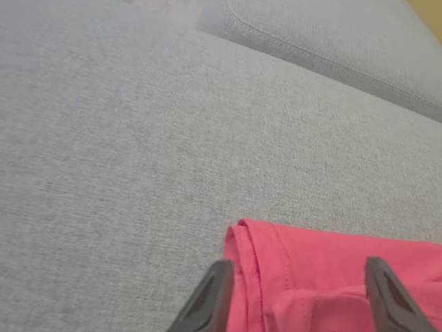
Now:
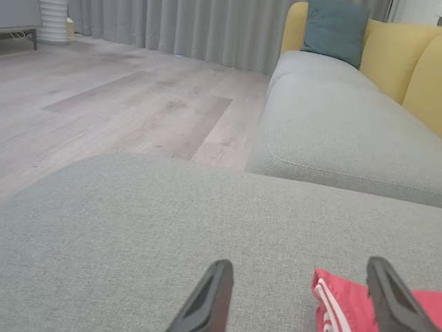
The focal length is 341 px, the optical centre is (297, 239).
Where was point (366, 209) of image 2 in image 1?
[352, 107]
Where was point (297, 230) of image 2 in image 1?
[262, 124]
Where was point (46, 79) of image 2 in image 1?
out of view
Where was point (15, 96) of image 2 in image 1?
out of view
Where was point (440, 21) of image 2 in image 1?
out of view
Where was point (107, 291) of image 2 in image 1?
out of view
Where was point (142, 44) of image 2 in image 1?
out of view
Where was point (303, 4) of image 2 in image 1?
out of view
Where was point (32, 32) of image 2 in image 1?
out of view
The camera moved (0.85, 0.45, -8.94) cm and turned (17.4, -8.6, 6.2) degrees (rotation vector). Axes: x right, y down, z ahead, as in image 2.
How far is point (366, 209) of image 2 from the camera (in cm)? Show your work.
Match in image 1: (352, 107)
Lens distortion: small
Corrected for the turn = (352, 107) rotated by (-17.4, 8.6, -6.2) degrees = (392, 207)
Disparity in x = 392 - 366 = 26 px
Pixels from centre = 392 - 297 = 95 px
Depth = (focal length * move right - pixels from centre * move ahead) / disparity = (341 * 0.85 - 95 * (-8.94)) / 26 = (289.85 - (-849.3)) / 26 = 1139.15 / 26 = 43.8 cm
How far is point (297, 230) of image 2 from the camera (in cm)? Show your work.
Match in image 1: (262, 124)
Lens distortion: small
Corrected for the turn = (262, 124) rotated by (-17.4, 8.6, -6.2) degrees = (308, 233)
Disparity in x = 308 - 297 = 11 px
Pixels from centre = 308 - 297 = 11 px
Depth = (focal length * move right - pixels from centre * move ahead) / disparity = (341 * 0.85 - 11 * (-8.94)) / 11 = (289.85 - (-98.34)) / 11 = 388.19 / 11 = 35.3 cm
